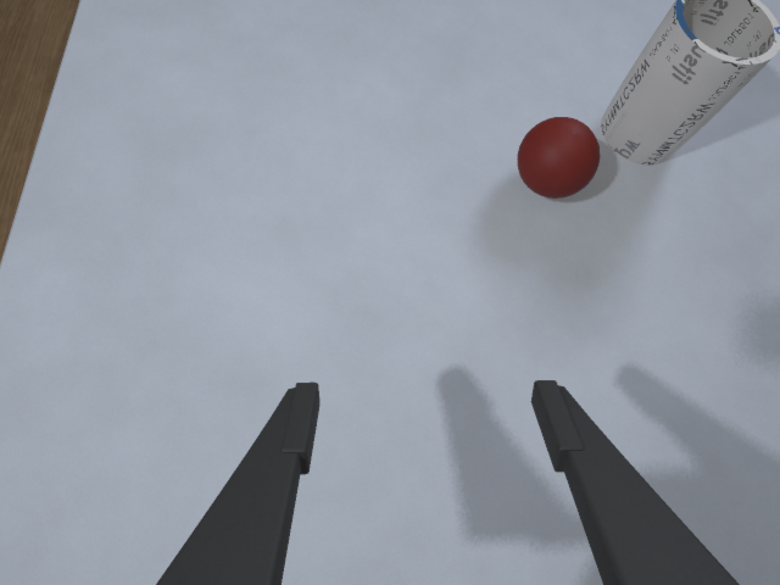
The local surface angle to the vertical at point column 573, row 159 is 53 deg.
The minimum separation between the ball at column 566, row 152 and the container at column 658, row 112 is 3 centimetres.
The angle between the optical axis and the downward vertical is 23 deg.
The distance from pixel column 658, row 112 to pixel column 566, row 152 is 6 centimetres.
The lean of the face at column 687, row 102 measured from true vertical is 1 deg.
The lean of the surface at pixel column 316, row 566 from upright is 90 deg.
